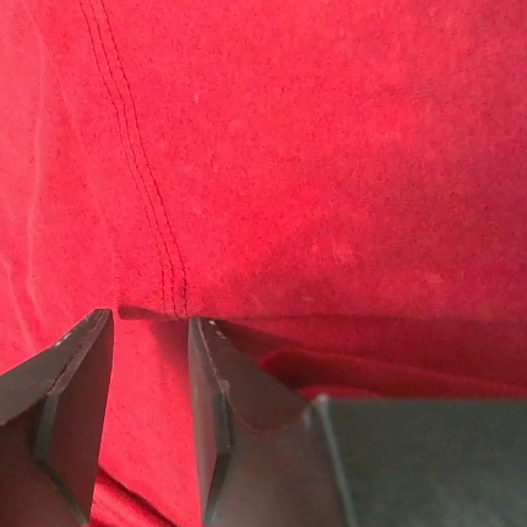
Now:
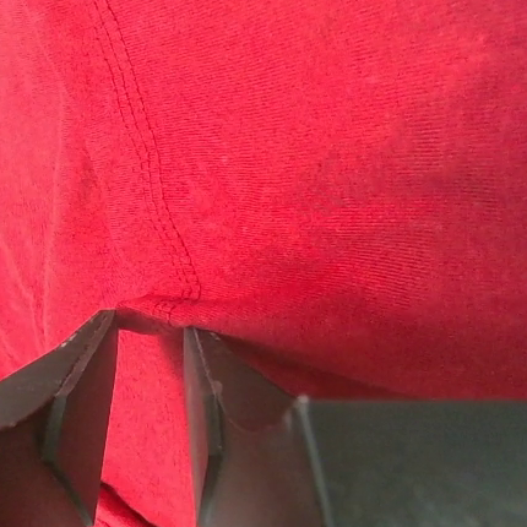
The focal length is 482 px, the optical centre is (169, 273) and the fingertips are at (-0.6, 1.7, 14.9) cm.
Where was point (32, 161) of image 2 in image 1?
[12, 123]
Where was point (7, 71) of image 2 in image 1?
out of view
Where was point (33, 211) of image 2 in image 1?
[13, 178]
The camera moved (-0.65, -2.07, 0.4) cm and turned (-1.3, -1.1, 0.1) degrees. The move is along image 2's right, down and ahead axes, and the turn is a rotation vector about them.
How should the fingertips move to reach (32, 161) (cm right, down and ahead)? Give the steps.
In image 1: (12, 123)
Lens distortion: small
Corrected for the turn = (12, 123) rotated by (1.3, 1.1, -0.1) degrees = (21, 112)
Shift in y = 112 − 161 = -49 px
Pixels from centre = 112 − 273 = -161 px
Depth = (focal length × move down − pixels from centre × move ahead) / shift = (482 × (-2.07) − (-161) × 0.4) / (-49) = (-997.74 − (-64.4)) / (-49) = -933.34 / (-49) = 19.0 cm
Right of the camera = (x − centre x) × depth / focal length = (32 − 169) × 19.0 / 482 = -5.4 cm
Down from the camera = (y − centre y) × depth / focal length = (161 − 273) × 19.0 / 482 = -4.4 cm
From the fingertips = (right, down, depth) − fingertips = (-5.4, -4.4, 19.0) − (-0.6, 1.7, 14.9) = (-4.8, -6.1, 4.1) cm
Between the fingers? no
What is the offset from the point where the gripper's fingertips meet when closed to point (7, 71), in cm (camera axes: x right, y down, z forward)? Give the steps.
In image 1: out of view, so can't triangulate
Depth ≈ 18.1 cm
Right of the camera = (x − centre x) × depth / focal length = (7 − 169) × 18.1 / 482 = -6.1 cm
Down from the camera = (y − centre y) × depth / focal length = (71 − 273) × 18.1 / 482 = -7.6 cm
From the fingertips = (right, down, depth) − fingertips = (-6.1, -7.6, 18.1) − (-0.6, 1.7, 14.9) = (-5.5, -9.3, 3.2) cm
Between the fingers? no
